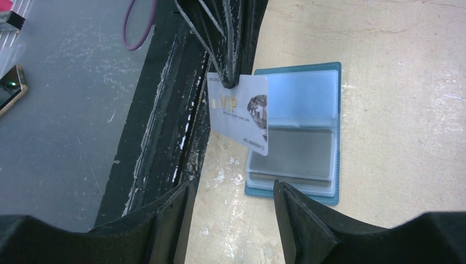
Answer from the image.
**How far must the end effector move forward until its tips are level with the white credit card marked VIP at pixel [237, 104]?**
About 0.067 meters

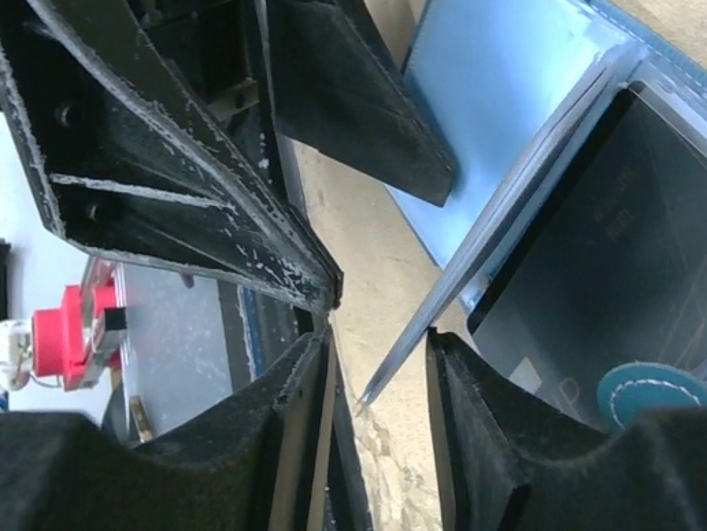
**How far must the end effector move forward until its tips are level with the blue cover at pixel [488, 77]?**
About 0.068 meters

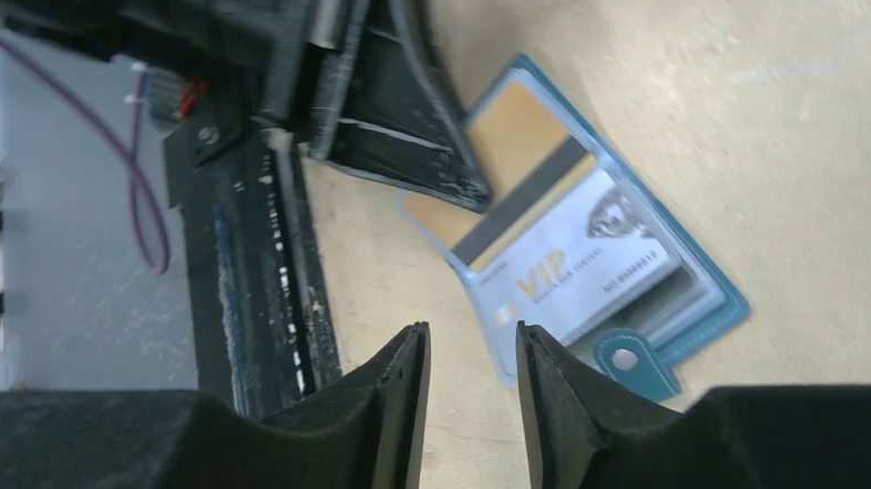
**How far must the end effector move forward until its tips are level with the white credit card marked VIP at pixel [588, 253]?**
About 0.062 meters

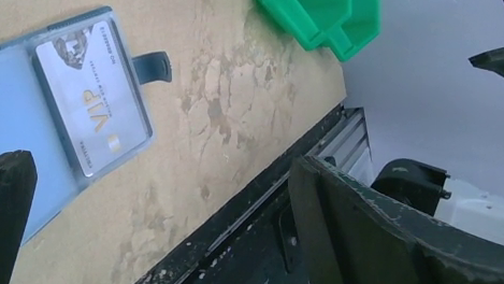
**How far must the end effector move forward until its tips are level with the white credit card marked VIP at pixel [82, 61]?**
About 0.121 meters

